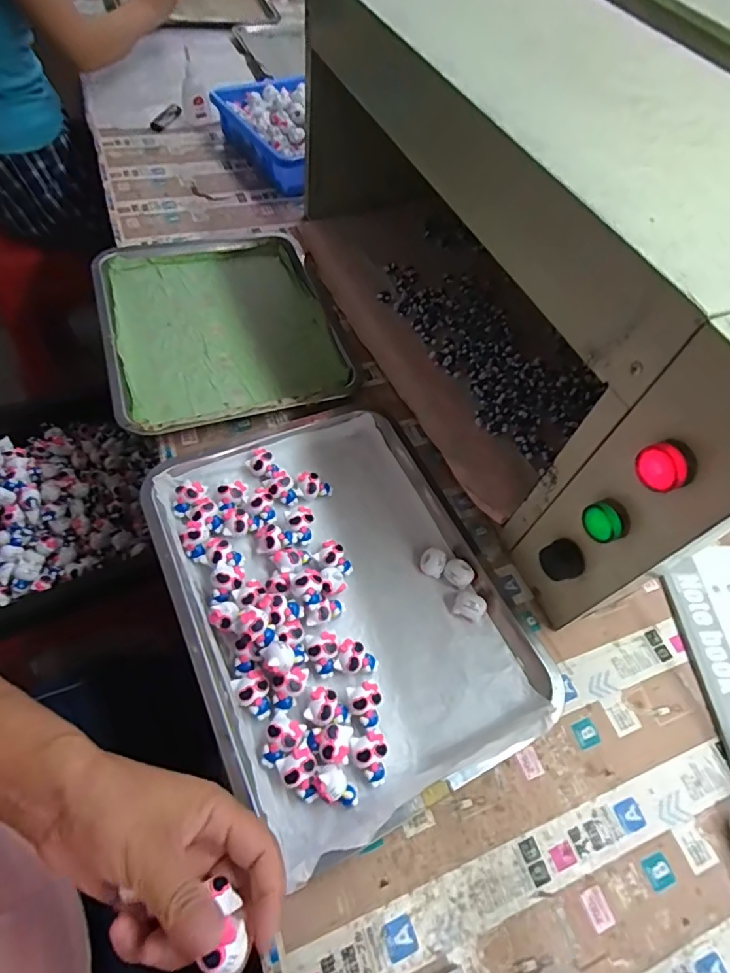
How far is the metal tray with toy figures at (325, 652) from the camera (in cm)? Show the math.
Opposite edges: (158, 469), (368, 846)
Actual size ≈ 37.4 cm
Apparent size = √((368 − 158)² + (846 − 469)²) = 432 px
Focal length ≈ 500 px
Distance from the camera = focal length × actual size / apparent size = 500 × 37.4 / 432 = 43.3 cm
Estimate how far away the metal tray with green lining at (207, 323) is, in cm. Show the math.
Opposite edges: (104, 351), (326, 311)
Actual size ≈ 27.3 cm
Apparent size = √((326 − 104)² + (351 − 311)²) = 226 px
Distance from the camera = focal length × actual size / apparent size = 500 × 27.3 / 226 = 60.4 cm
